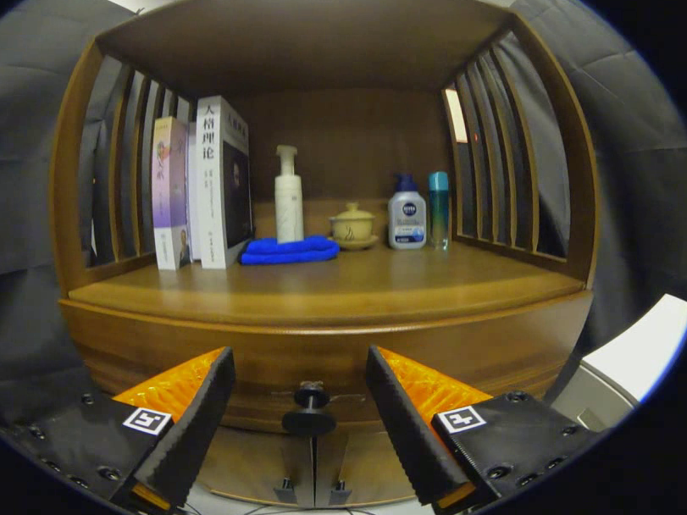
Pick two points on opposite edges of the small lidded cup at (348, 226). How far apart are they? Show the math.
True size ≈ 7.2 cm
Edges: (331, 228), (375, 224)
Size in the image = √((375 - 331)² + (228 - 224)²) = 44 px
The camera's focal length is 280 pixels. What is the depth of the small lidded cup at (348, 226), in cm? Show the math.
Distance = focal length × true size / size in the image = 280 × 7.2 / 44 = 45.8 cm
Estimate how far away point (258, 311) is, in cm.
20.2
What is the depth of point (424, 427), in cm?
6.5
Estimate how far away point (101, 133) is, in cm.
66.8
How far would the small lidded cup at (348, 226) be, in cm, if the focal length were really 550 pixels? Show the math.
Distance = focal length × true size / size in the image = 550 × 7.2 / 44 = 90.0 cm
